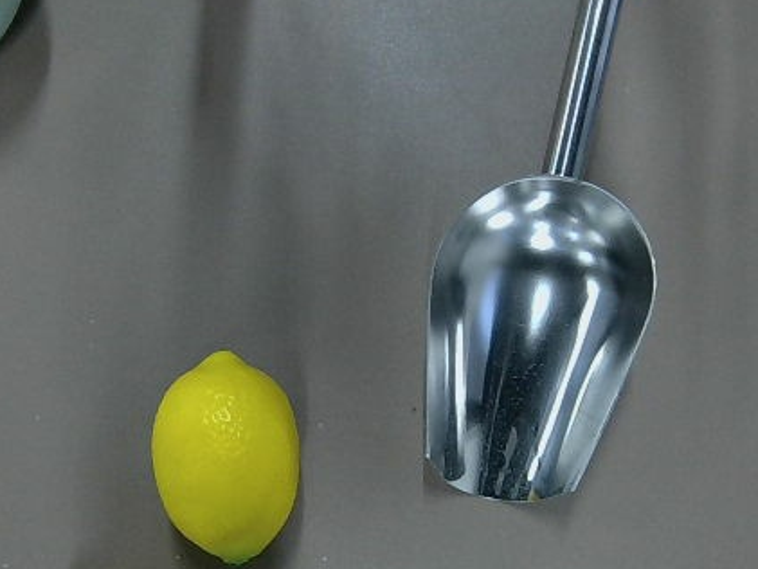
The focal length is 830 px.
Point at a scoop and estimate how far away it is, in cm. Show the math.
Position in the image: (537, 355)
Opposite edges: (472, 203), (653, 273)
Apparent size = sqrt((653 - 472)^2 + (273 - 203)^2) = 194 px
Physical size ≈ 8.4 cm
Distance from the camera = focal length * physical size / apparent size = 830 * 8.4 / 194 = 35.9 cm
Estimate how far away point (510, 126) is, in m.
0.414
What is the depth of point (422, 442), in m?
0.401
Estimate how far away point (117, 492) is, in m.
0.407
